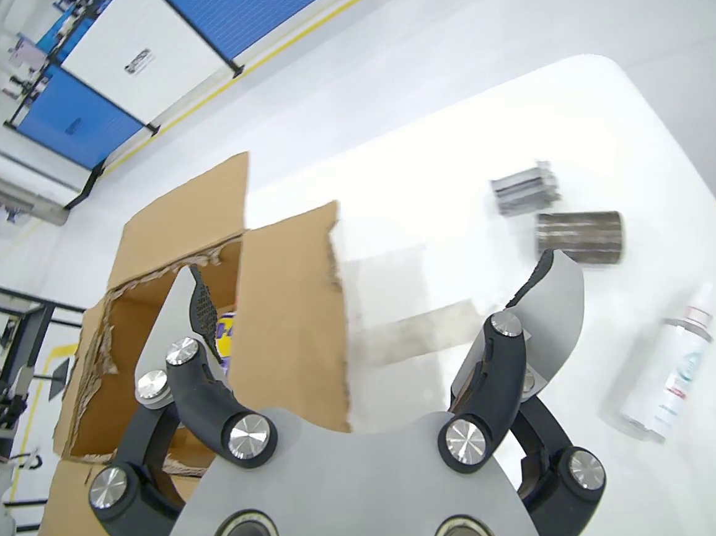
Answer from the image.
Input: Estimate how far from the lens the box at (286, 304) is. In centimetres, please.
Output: About 26.9 centimetres
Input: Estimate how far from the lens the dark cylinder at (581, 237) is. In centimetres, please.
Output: About 27.1 centimetres
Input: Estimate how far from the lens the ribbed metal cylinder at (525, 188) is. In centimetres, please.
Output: About 32.0 centimetres
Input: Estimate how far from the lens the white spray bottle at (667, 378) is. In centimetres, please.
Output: About 20.7 centimetres
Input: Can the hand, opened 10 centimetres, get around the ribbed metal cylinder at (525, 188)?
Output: Yes
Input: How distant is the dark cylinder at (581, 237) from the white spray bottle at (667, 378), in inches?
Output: About 5.1 inches
